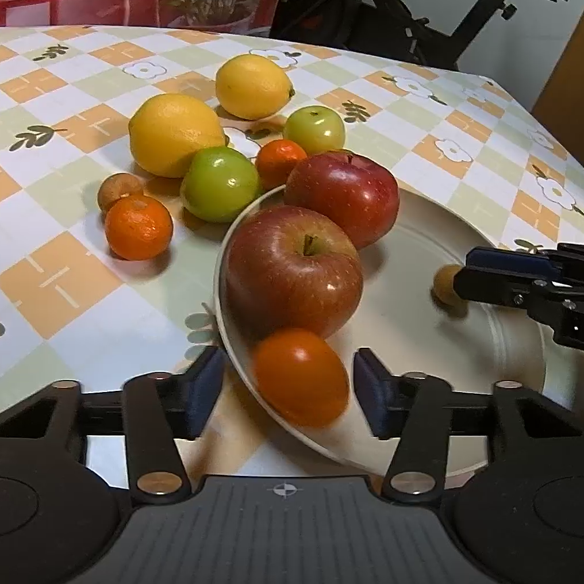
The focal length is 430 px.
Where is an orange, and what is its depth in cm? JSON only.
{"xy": [299, 373], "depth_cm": 15.0}
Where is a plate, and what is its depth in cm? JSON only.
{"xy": [484, 348], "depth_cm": 24.2}
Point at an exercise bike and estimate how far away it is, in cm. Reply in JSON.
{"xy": [321, 8], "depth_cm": 129.3}
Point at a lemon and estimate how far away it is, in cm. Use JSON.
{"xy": [171, 127], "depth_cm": 25.4}
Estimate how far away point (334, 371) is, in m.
0.155
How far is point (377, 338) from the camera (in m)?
0.232
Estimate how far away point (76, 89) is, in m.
0.345
